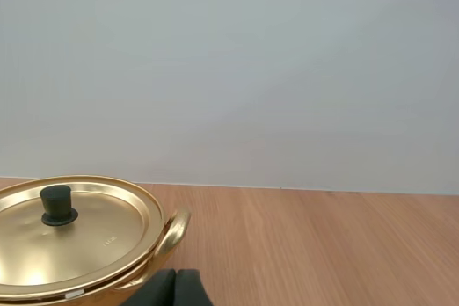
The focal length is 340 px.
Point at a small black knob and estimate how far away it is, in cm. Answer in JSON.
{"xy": [57, 204], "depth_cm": 25.8}
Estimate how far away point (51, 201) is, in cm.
25.6
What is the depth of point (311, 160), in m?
0.492
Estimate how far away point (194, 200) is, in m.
0.466
